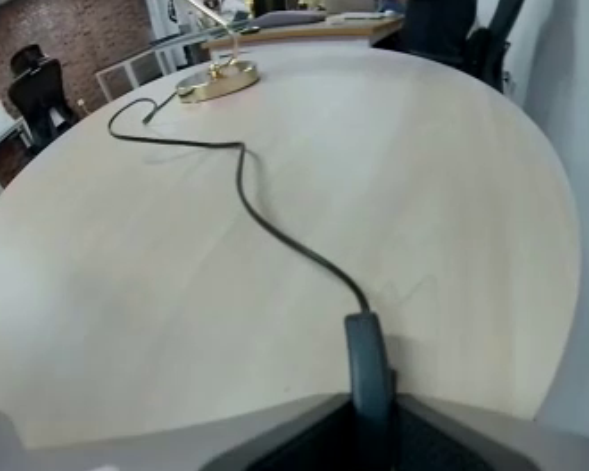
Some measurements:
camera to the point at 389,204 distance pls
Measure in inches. 6.7 in
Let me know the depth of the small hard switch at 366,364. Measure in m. 0.096 m
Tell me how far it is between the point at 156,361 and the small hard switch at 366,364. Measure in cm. 10.7 cm
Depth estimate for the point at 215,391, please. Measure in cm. 11.2 cm
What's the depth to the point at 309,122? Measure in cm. 28.6 cm
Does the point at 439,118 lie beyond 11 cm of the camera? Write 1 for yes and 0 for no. 1
